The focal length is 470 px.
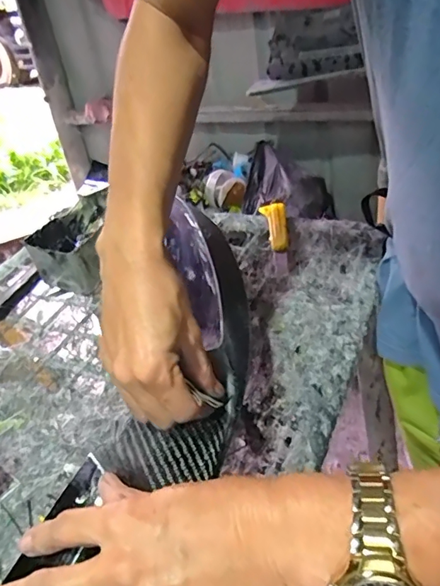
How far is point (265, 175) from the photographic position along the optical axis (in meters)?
1.853

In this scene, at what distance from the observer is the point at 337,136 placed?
182.7 centimetres

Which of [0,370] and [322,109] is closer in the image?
[0,370]

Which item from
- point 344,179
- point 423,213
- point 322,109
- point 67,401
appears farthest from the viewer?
point 344,179

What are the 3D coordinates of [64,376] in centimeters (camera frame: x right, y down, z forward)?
(-18.8, 10.1, 56.7)

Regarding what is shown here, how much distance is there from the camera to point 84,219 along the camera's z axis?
0.791 meters

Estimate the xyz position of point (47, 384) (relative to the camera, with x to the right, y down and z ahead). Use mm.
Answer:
(-207, 109, 561)

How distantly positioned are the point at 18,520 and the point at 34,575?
20.0cm

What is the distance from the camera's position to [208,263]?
0.503m

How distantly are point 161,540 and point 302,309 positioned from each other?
378 mm

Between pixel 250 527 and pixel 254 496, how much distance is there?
1.4cm

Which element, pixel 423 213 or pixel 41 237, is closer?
pixel 423 213

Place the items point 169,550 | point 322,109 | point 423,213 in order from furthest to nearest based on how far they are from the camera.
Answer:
point 322,109
point 423,213
point 169,550

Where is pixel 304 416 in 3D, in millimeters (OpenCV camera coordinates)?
(80, 116, 440)

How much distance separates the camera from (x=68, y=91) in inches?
89.58

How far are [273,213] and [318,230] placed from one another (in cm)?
8.1

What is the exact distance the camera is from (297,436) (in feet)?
1.396

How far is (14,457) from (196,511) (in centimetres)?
31.5

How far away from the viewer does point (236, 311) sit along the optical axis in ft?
1.468

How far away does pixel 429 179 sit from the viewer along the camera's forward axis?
0.992 feet

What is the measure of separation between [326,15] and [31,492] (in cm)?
149.3

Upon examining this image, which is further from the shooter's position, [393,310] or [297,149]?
[297,149]

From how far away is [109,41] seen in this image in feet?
6.585
